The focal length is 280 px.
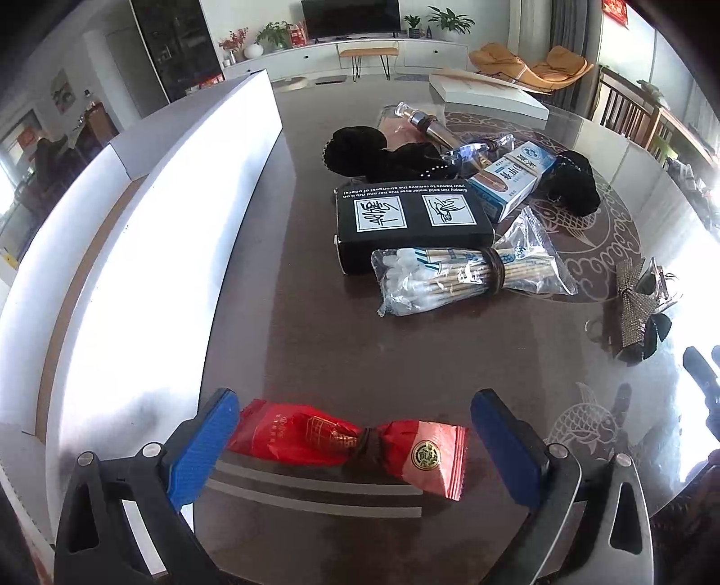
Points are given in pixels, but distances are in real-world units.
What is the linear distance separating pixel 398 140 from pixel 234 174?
0.172 m

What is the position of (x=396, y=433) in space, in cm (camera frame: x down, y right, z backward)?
(5.5, 2.0, -11.8)

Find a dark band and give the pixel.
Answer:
(494, 271)

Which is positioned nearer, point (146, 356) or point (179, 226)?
point (146, 356)

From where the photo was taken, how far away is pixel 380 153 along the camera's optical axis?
201 millimetres

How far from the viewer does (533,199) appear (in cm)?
21.5

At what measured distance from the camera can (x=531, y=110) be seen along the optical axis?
0.319 m

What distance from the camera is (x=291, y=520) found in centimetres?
11.9

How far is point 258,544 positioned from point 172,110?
486mm

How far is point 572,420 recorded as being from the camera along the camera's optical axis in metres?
0.124

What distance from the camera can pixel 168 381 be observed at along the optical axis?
0.416 feet

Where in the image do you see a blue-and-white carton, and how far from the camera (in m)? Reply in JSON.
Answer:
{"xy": [508, 180], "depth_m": 0.196}

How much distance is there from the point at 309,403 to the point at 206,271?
11.6 centimetres

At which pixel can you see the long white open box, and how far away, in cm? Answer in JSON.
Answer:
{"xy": [171, 234], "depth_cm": 13.3}

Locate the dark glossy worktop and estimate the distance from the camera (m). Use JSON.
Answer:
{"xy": [293, 324], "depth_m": 0.177}

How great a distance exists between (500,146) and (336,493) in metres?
0.324

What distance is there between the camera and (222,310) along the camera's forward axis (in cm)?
18.9

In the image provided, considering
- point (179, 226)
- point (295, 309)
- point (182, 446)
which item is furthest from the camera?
point (295, 309)

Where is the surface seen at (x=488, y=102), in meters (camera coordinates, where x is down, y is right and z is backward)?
(-0.364, 0.235, -0.332)

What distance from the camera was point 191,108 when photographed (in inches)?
10.05

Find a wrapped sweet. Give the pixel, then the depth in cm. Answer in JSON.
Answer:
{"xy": [351, 439], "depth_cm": 11.6}

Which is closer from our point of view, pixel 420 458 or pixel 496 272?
pixel 420 458
